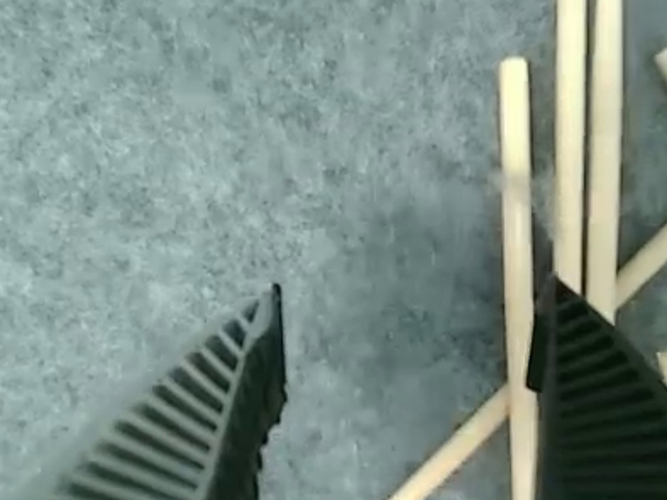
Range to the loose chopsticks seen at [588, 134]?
Around 16.6cm.

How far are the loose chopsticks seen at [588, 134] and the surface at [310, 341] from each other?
Around 7.7cm.

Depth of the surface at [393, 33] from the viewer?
Around 16.5cm.

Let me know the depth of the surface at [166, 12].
Around 16.3cm.

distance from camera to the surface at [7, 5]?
Around 16.2cm.

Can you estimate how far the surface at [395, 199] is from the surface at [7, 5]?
Around 9.2cm.

